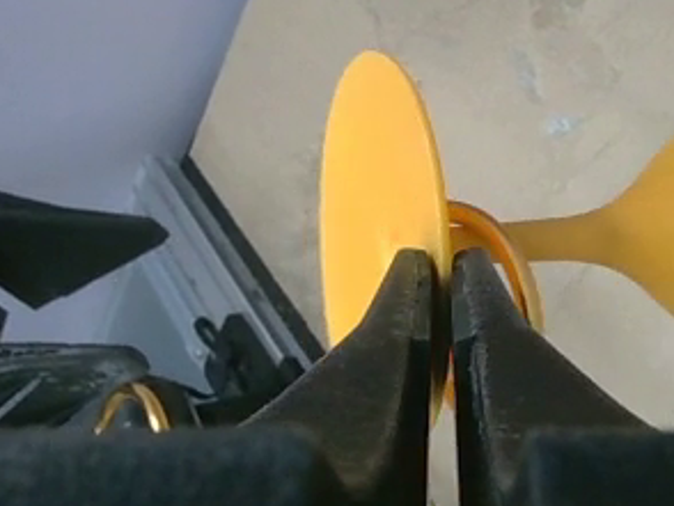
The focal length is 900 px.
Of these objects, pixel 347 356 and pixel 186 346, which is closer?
pixel 347 356

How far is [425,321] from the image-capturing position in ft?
0.364

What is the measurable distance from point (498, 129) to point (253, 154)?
26.2 centimetres

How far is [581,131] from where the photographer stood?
1.564ft

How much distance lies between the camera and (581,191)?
0.479m

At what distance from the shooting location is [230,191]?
2.496 feet

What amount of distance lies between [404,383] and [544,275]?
426mm

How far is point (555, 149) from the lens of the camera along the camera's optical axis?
1.610 feet

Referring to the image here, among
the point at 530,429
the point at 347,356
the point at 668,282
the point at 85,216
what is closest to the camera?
the point at 530,429

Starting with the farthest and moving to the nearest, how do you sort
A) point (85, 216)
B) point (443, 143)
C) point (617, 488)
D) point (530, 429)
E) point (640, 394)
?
point (443, 143) > point (640, 394) > point (85, 216) > point (530, 429) > point (617, 488)

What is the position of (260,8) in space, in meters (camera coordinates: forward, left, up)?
(0.715, 0.061, 0.195)

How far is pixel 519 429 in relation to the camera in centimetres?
7.7

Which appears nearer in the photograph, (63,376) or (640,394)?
(63,376)

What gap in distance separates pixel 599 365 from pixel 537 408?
1.364 feet

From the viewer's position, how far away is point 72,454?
37mm

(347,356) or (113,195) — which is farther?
(113,195)

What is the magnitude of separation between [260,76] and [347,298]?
0.548m

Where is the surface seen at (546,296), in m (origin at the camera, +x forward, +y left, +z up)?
(0.502, -0.118, -0.025)

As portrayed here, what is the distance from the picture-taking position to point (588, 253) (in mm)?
177

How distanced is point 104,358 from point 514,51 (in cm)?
29.7

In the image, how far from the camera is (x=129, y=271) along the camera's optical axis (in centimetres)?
90.5

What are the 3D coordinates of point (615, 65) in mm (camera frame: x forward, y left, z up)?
(456, -147, 99)

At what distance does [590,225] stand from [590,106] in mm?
314
